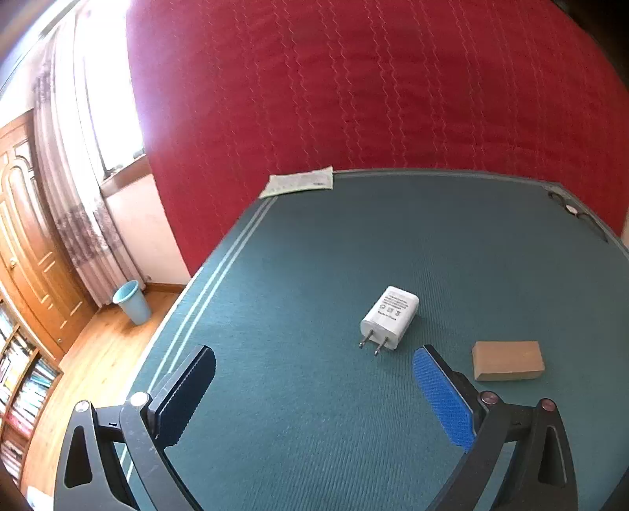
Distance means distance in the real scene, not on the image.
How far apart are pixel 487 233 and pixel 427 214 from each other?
0.090m

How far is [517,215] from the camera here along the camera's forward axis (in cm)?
27.2

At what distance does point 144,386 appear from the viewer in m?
0.167

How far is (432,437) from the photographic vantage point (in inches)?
4.41

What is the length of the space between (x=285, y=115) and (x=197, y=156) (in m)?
0.275

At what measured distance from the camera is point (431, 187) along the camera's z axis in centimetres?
37.5

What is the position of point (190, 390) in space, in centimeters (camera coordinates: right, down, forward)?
(-5.0, 4.4, 7.9)

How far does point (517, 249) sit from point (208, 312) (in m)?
0.363

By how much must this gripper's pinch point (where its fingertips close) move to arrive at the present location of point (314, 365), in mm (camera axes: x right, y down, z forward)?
(-1, 30, 40)

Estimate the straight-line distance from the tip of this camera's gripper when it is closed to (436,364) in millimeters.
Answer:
66

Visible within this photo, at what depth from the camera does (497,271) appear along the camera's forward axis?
202mm

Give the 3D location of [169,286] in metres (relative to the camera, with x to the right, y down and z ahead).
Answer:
(-1.043, 0.065, 1.496)

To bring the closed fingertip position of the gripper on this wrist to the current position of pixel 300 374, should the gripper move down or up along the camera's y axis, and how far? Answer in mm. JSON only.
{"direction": "down", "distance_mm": 36}

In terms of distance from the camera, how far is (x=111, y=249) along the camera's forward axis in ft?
4.176

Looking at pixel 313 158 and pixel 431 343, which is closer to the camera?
pixel 431 343

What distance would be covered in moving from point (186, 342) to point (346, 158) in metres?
0.477

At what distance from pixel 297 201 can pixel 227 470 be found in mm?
388

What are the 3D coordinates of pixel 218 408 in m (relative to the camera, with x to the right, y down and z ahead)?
(-0.073, 0.098, 0.151)

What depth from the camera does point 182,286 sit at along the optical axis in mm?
1461

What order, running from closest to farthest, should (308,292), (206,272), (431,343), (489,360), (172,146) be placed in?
(489,360), (431,343), (308,292), (206,272), (172,146)

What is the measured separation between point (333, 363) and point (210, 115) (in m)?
0.634

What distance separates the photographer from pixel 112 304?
1566 millimetres

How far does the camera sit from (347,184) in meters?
0.433

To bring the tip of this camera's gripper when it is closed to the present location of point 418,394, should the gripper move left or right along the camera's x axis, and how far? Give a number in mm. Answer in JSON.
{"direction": "right", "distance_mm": 67}

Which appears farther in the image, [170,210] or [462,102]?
[170,210]

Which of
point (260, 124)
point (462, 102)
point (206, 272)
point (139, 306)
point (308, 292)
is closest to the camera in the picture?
point (308, 292)

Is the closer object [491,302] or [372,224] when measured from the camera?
[491,302]
